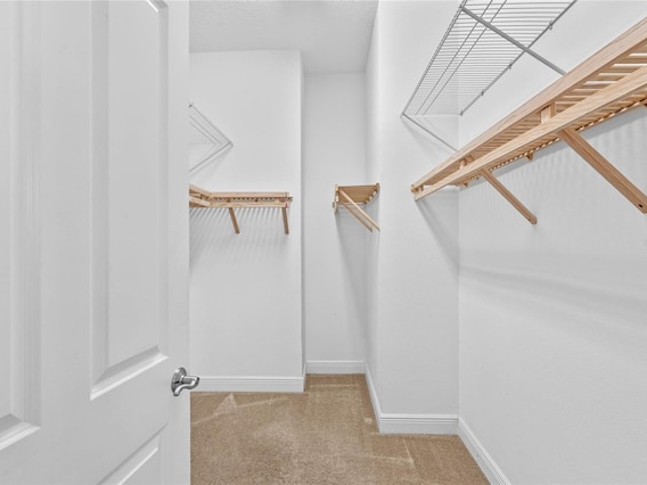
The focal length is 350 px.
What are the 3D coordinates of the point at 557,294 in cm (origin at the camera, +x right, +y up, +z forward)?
(77, -17, 116)

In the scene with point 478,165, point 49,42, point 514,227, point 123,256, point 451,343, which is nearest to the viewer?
point 49,42

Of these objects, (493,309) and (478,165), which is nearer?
(478,165)

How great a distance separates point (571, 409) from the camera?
110cm

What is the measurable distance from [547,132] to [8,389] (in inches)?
40.6

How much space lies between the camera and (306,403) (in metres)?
2.48

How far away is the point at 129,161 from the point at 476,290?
1.67 metres

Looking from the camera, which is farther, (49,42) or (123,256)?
(123,256)

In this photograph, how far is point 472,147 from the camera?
1.13m

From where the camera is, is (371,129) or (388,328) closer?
(388,328)

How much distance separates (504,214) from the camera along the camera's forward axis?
150 centimetres

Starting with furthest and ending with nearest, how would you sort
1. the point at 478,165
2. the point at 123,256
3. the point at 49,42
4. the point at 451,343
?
the point at 451,343 → the point at 478,165 → the point at 123,256 → the point at 49,42

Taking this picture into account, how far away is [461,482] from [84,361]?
5.82ft

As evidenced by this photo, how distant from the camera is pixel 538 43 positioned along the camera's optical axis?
1.28 m

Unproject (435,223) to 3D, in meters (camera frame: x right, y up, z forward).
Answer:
(0.65, 0.11, 2.05)

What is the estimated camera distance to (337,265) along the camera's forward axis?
3.08 m

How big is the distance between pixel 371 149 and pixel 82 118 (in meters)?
2.19

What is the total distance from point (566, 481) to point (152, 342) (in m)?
1.31

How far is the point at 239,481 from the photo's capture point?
1.68m

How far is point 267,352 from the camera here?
107 inches

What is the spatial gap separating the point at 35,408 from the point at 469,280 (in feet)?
6.04

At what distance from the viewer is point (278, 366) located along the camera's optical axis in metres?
2.72

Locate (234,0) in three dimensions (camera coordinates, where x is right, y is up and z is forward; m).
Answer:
(-0.57, 1.55, 2.24)
